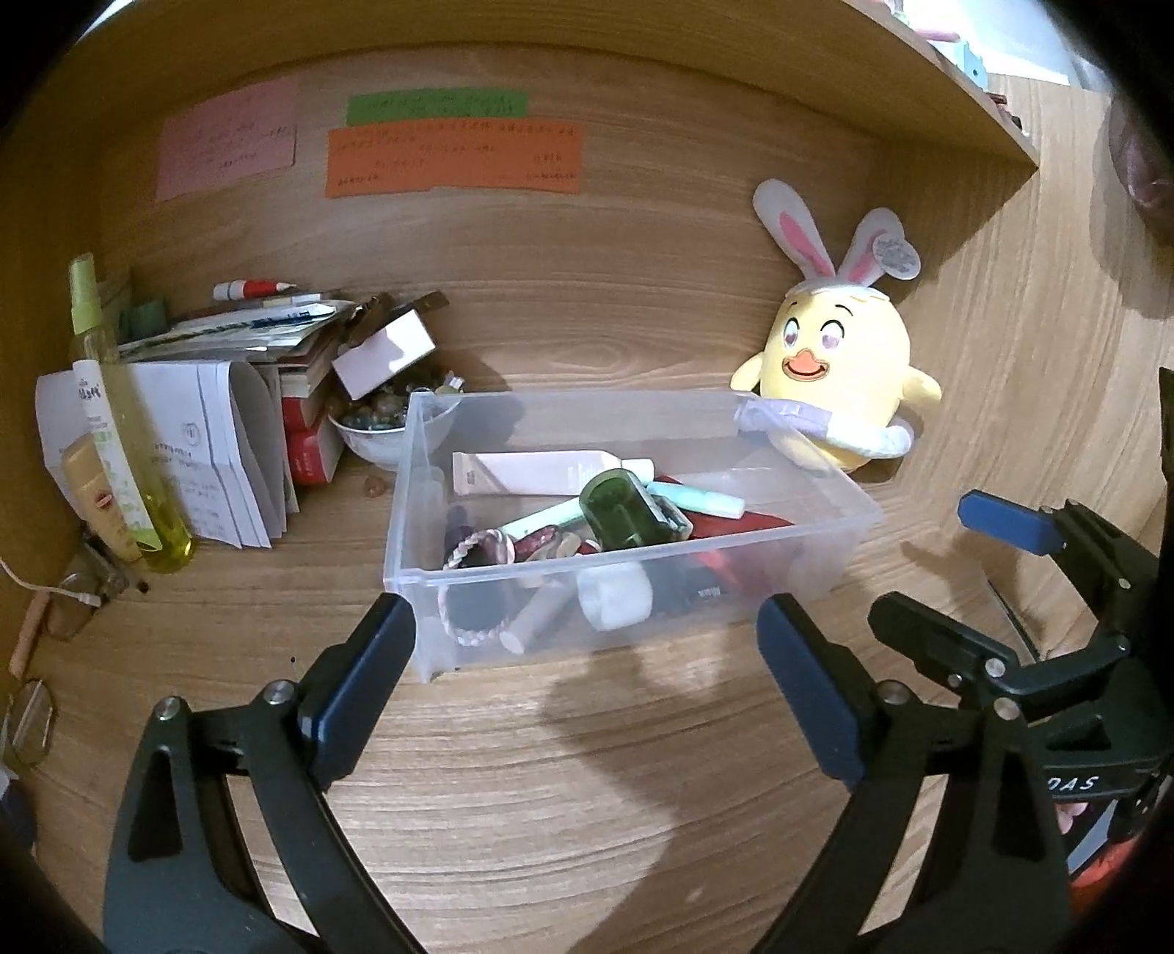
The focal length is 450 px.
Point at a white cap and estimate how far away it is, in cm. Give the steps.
Position in the image: (614, 595)
Endpoints: (578, 601), (652, 591)
Span in pixels = √((652 − 578)² + (601 − 591)²) = 75 px
Physical span ≈ 3.4 cm
Depth = focal length × physical span / span in pixels = 450 × 3.4 / 75 = 20.4 cm
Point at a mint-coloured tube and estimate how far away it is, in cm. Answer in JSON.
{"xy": [704, 500], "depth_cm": 29.6}
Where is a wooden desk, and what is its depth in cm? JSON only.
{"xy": [559, 792], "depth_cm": 15.7}
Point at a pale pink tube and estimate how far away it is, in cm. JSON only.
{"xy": [541, 472], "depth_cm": 31.6}
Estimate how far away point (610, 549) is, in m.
0.248
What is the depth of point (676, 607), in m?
0.212
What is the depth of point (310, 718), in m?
0.060
